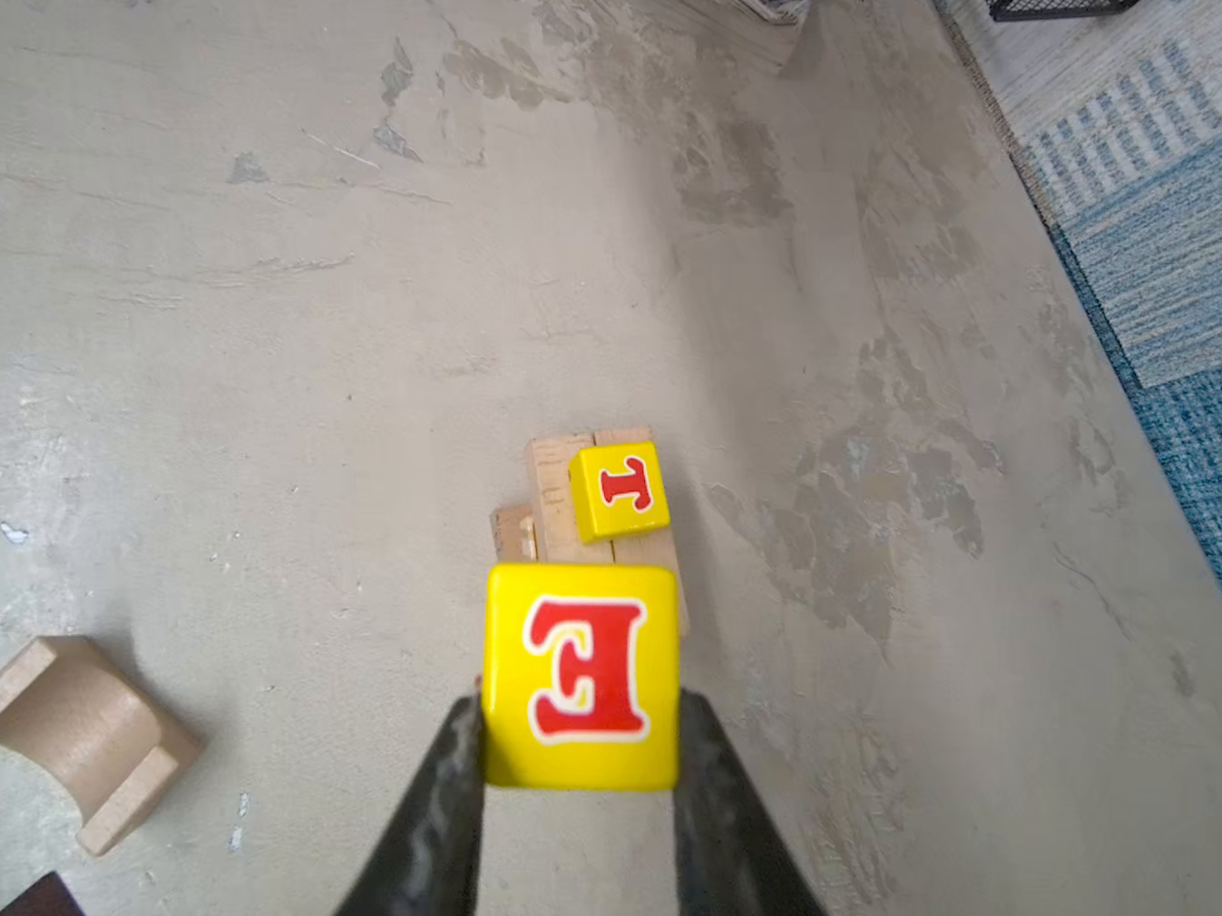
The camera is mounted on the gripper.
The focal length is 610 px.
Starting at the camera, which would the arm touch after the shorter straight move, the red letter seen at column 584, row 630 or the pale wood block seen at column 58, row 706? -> the red letter
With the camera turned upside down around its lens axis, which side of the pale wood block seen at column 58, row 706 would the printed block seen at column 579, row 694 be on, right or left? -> left
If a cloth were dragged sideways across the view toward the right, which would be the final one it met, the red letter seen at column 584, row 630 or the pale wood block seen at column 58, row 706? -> the red letter
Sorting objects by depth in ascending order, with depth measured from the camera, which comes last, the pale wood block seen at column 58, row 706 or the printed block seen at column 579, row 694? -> the pale wood block
